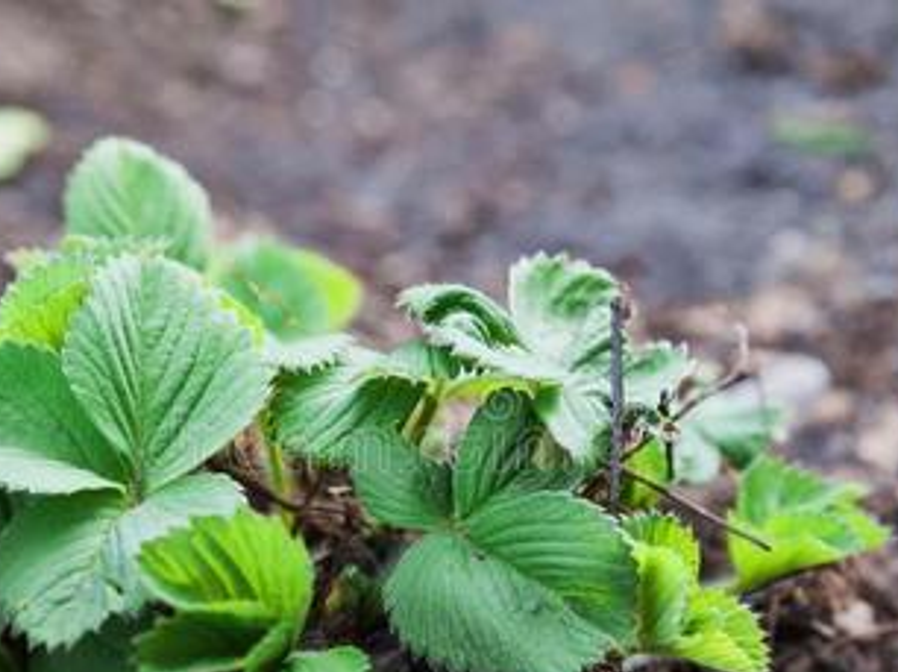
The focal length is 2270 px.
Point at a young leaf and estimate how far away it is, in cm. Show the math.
Pixel: (503, 564)
Endpoints: (362, 459), (594, 661)
Apparent size = sqrt((594 - 362)^2 + (661 - 459)^2) = 308 px
Physical size: about 7.0 cm
Depth = focal length * physical size / apparent size = 2270 * 7.0 / 308 = 51.6 cm
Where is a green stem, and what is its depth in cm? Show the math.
Pixel: (280, 473)
Endpoints: (262, 429), (291, 523)
Apparent size = sqrt((291 - 262)^2 + (523 - 429)^2) = 98 px
Physical size: about 2.5 cm
Depth = focal length * physical size / apparent size = 2270 * 2.5 / 98 = 57.9 cm
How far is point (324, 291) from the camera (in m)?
0.632
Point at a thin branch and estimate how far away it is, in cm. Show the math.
Pixel: (617, 397)
Endpoints: (614, 509), (620, 294)
Apparent size = sqrt((620 - 614)^2 + (509 - 294)^2) = 215 px
Physical size: about 5.1 cm
Depth = focal length * physical size / apparent size = 2270 * 5.1 / 215 = 53.8 cm
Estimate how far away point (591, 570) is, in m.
0.516
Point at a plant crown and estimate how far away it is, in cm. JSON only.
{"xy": [327, 447], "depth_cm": 52.8}
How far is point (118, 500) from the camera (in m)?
0.524
